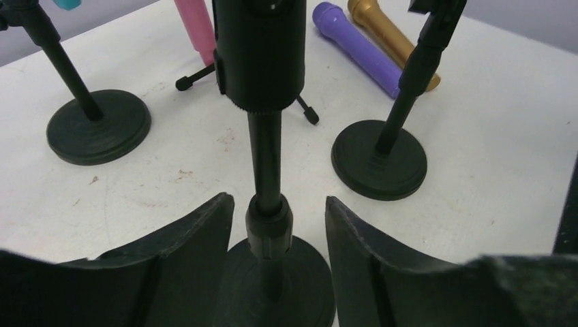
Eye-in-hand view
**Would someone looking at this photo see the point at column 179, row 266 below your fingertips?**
Yes.

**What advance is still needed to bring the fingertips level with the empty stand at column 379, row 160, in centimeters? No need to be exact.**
The empty stand at column 379, row 160: 14 centimeters.

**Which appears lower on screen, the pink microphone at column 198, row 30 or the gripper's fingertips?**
In the shot, the gripper's fingertips appear lower than the pink microphone at column 198, row 30.

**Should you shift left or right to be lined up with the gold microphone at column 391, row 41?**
The gold microphone at column 391, row 41? right.

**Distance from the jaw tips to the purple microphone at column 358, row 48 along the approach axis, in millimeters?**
Still 338 millimeters.

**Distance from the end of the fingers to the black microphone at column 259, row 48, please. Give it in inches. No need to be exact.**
Around 4 inches, I'd say.

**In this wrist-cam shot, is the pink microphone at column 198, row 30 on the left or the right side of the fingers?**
Left, judging by the image.

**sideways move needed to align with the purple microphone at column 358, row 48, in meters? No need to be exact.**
That's 0.11 meters right.

